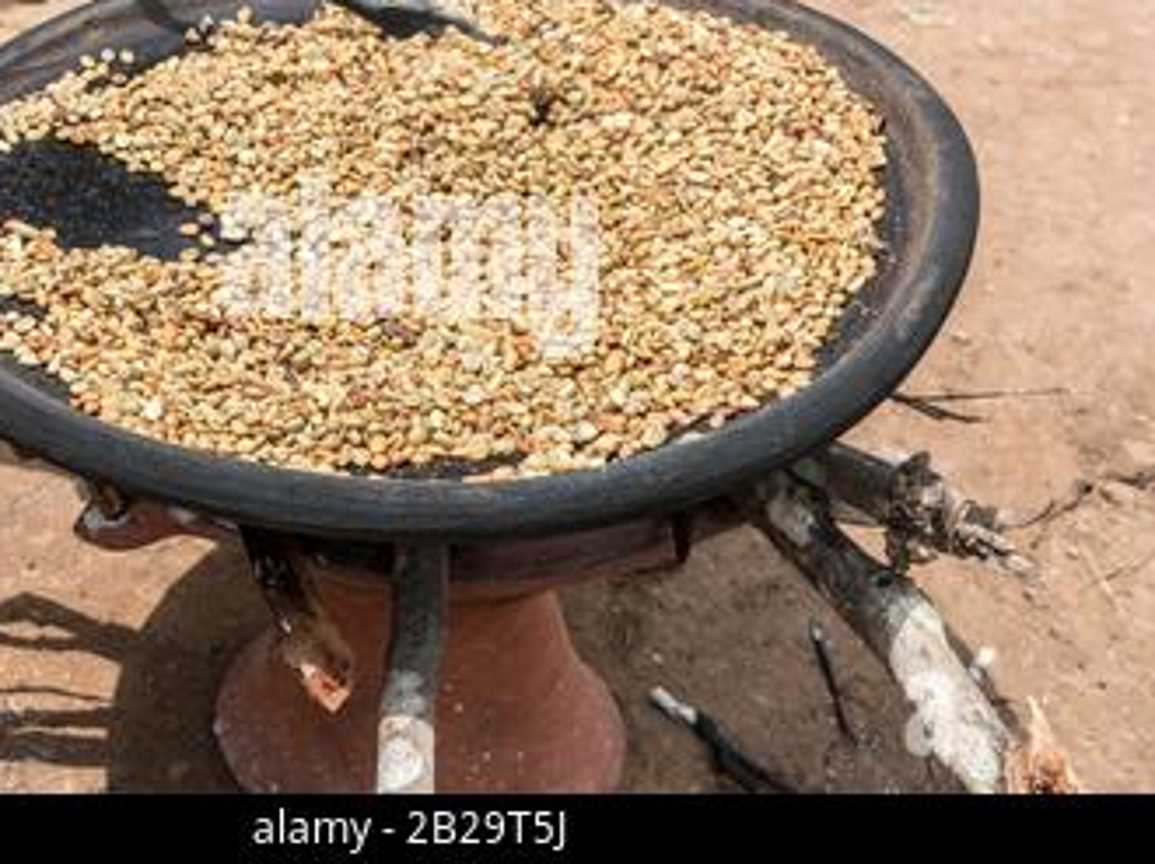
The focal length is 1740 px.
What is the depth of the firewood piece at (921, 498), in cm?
217.8
